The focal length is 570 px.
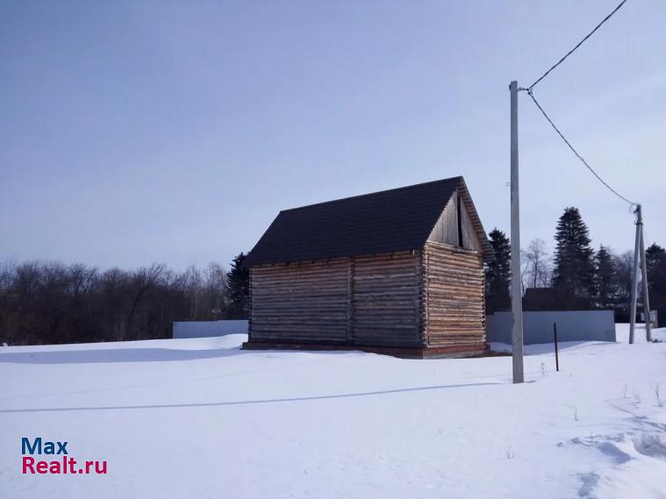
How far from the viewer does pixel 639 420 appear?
8.25m

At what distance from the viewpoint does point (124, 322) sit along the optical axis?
57.0 metres

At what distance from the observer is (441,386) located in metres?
13.1

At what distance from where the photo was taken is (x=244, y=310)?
215 ft

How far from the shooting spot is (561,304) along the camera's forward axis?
58.4m

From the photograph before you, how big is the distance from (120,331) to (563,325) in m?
41.7

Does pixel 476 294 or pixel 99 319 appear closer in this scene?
pixel 476 294

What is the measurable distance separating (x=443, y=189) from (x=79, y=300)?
46.2 metres

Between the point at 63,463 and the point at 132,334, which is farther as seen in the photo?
the point at 132,334

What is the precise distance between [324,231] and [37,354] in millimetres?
13249

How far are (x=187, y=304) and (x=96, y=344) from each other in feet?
114

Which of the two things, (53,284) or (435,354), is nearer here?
(435,354)

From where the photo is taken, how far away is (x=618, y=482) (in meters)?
5.26

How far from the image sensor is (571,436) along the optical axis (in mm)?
7564

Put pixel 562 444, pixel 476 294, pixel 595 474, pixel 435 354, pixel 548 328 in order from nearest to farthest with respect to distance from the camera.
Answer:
pixel 595 474 < pixel 562 444 < pixel 435 354 < pixel 476 294 < pixel 548 328

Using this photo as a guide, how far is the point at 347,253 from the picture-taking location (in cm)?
2442

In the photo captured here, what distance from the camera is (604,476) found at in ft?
17.9

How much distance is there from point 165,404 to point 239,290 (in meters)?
56.3

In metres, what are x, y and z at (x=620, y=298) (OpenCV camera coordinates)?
(35.69, 6.09, 70.44)

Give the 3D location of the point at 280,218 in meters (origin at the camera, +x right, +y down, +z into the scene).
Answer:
(-2.94, -1.72, 31.90)

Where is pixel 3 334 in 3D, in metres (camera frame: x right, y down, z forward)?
(-27.00, 6.98, 46.97)

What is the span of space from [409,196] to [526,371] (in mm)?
11137

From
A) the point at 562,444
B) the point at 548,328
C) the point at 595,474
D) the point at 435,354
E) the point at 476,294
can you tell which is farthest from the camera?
the point at 548,328
